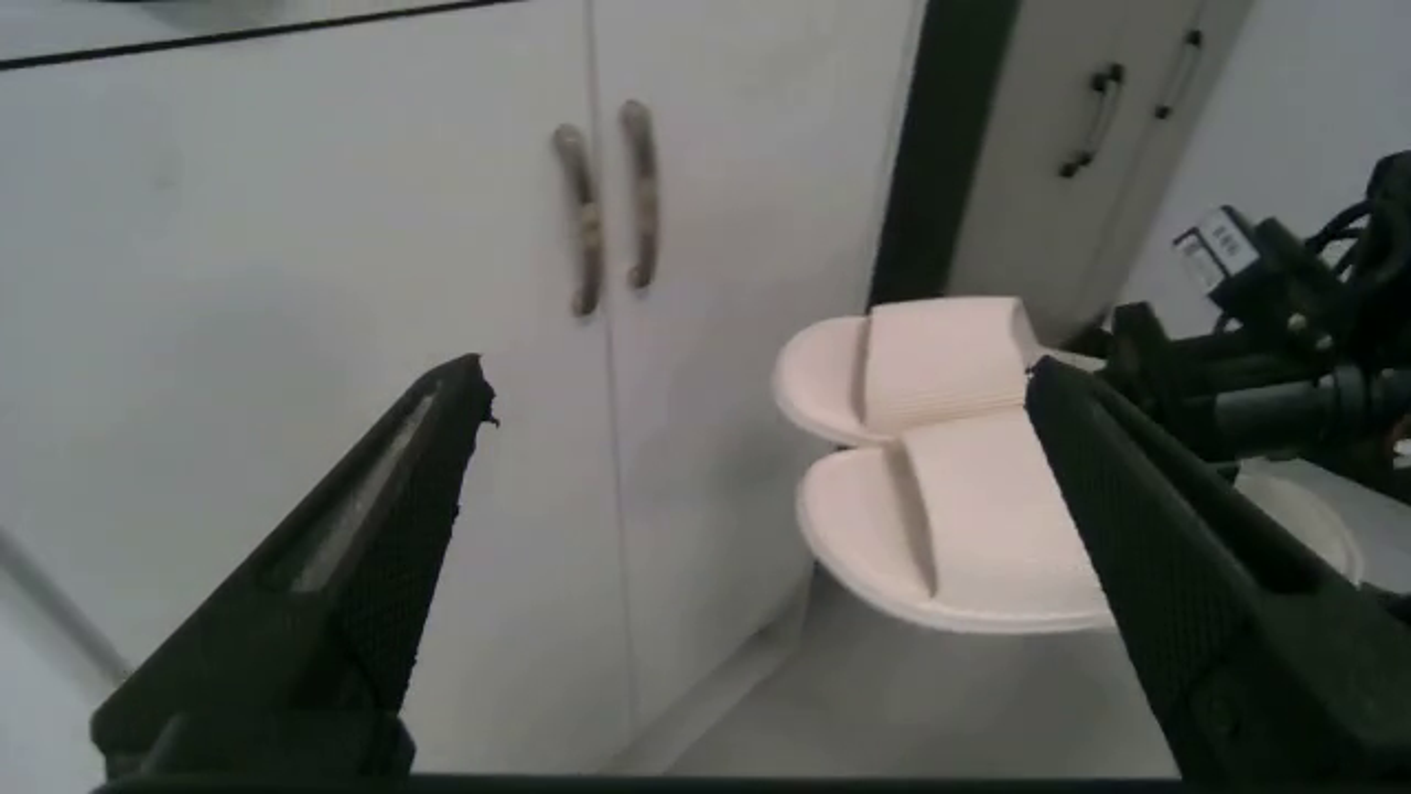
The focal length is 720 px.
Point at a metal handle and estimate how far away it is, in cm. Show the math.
Location: (633, 111)
Endpoints: (636, 102), (646, 284)
Size in the image = sqrt((646 - 636)**2 + (284 - 102)**2) = 182 px
Real size ~ 7.3 cm
Distance from the camera = focal length * real size / size in the image = 720 * 7.3 / 182 = 28.9 cm
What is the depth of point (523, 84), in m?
0.234
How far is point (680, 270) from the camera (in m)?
0.327
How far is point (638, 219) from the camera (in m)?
0.295
